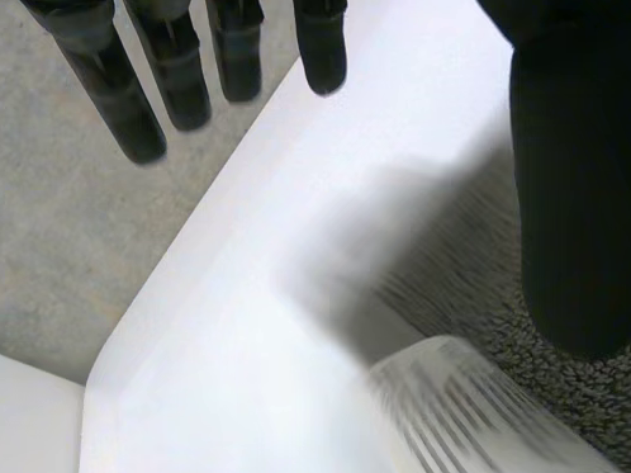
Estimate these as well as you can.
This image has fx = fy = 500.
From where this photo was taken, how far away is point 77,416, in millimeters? About 482 mm.
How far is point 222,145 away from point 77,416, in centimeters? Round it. Close to 31 cm.
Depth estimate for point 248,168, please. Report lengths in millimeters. About 464 mm.
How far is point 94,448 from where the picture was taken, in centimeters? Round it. Close to 41 cm.
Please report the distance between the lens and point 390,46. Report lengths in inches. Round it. 14 in, roughly.
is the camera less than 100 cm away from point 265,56 yes
